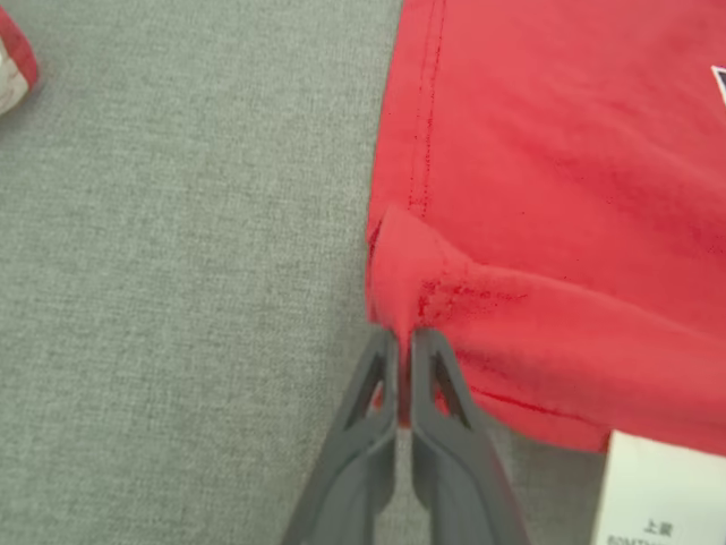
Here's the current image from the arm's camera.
1. How much larger is the depth of the spot at (45, 129) than that of the spot at (134, 411) in cm?
3.9 cm
2. Need to know how much deeper the spot at (373, 34) is than the spot at (253, 252). Report lengths in cm.
5.8 cm
3. Work out how far the spot at (346, 32) is from the camera's viewpoint. Report lengths in cm.
21.7 cm
4. Guess how far the spot at (75, 10) is from the lens. Report lengths in cm.
21.1 cm
